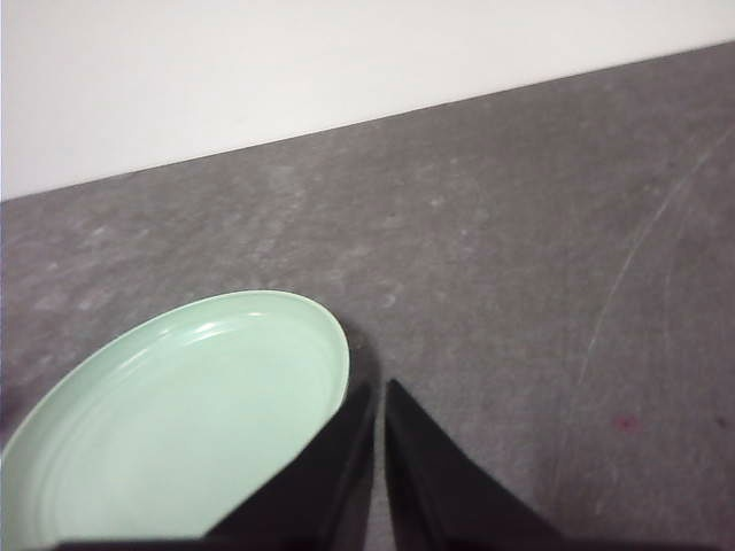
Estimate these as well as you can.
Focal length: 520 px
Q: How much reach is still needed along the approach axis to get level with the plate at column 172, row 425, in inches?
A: 5.7
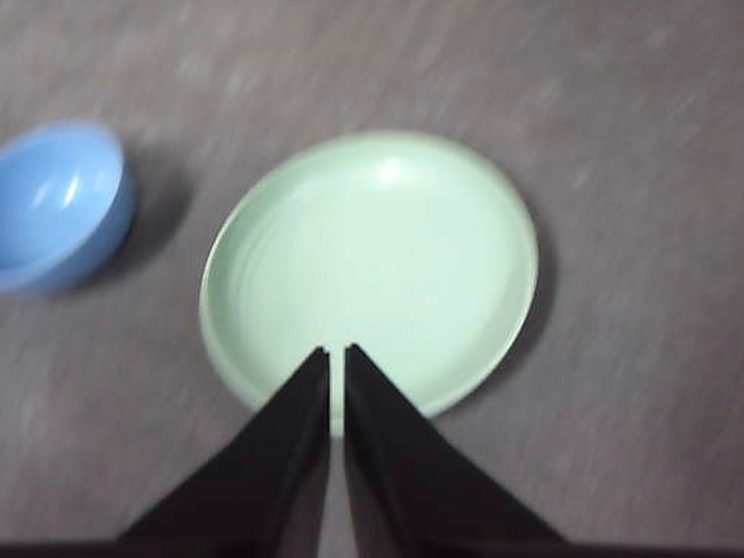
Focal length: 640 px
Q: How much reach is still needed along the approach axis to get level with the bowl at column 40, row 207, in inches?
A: 14.4
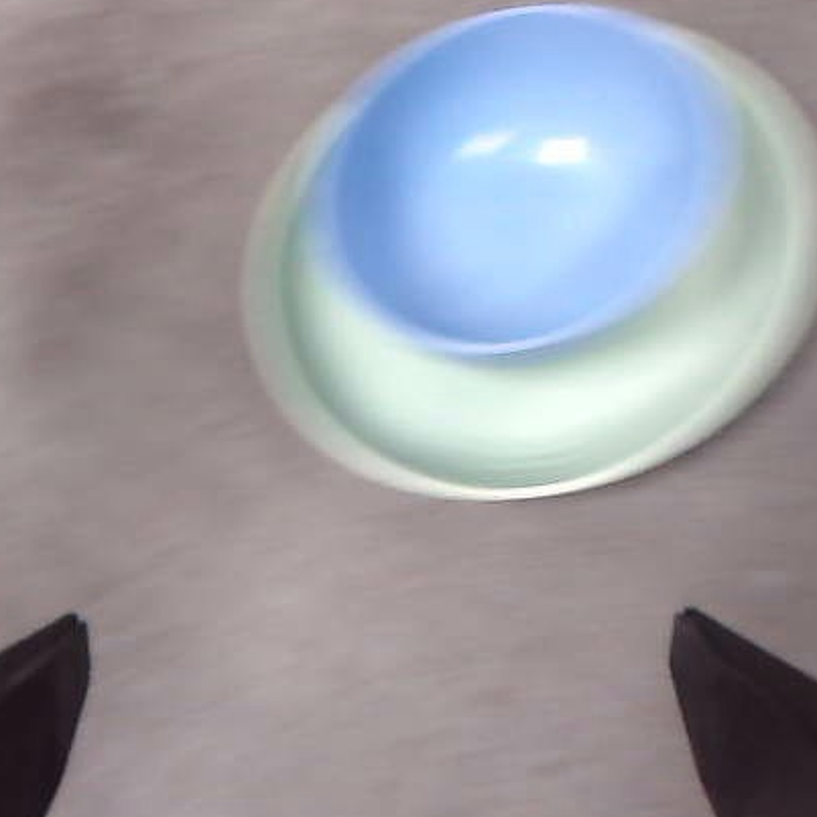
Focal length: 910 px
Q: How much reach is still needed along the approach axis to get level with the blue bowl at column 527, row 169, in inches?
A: 11.0
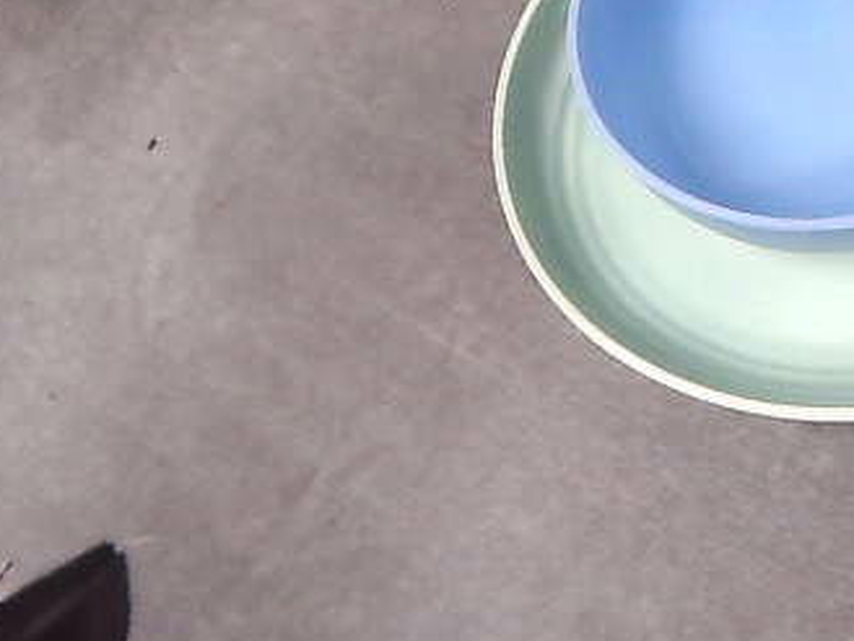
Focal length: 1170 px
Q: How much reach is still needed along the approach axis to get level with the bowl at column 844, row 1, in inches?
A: 10.6
